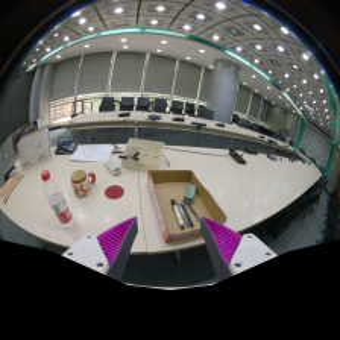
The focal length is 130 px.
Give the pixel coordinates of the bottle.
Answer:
[59, 207]

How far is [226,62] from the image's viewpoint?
3.031 metres

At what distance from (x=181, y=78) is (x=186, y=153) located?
212.86 inches

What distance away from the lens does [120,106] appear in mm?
4094

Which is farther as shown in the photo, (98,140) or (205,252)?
(98,140)

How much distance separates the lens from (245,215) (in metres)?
0.531

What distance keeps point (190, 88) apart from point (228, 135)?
4.153 m

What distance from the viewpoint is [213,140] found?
11.035ft

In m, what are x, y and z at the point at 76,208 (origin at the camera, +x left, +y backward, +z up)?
(0.378, -0.414, -0.158)

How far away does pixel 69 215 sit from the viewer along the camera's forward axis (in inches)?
12.80

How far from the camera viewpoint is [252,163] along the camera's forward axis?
1110 millimetres

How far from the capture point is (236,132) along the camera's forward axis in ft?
7.696

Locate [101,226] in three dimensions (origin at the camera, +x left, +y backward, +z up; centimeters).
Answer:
(24.3, -38.2, -20.0)

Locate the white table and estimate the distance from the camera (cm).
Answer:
[259,190], 72.2 cm

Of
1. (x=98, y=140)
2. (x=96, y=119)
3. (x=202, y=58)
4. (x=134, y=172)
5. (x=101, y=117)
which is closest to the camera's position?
(x=134, y=172)

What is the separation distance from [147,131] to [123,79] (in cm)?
327.7

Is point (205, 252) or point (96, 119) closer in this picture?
point (205, 252)

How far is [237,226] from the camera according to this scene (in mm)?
466

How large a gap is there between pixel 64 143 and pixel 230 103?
15.373 ft
